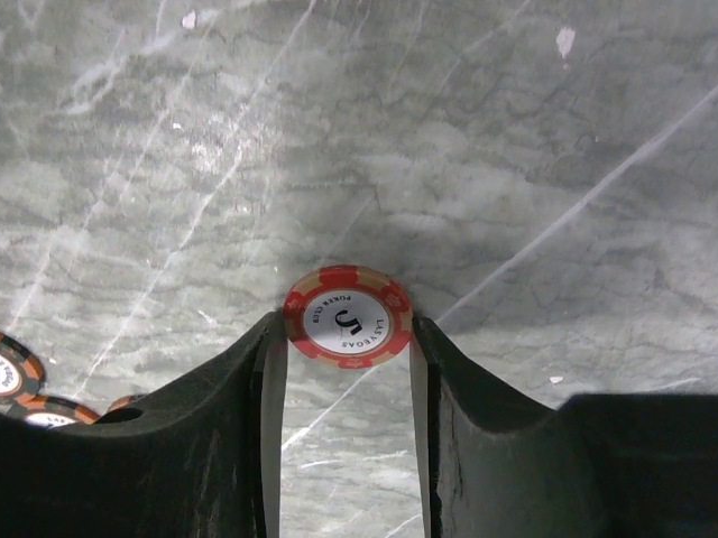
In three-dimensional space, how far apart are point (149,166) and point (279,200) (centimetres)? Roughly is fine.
3

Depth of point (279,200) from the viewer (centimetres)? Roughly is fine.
13

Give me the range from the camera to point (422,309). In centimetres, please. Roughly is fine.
15

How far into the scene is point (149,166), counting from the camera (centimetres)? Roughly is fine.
12

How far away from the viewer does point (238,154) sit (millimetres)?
120

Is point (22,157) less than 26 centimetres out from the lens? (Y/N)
Y

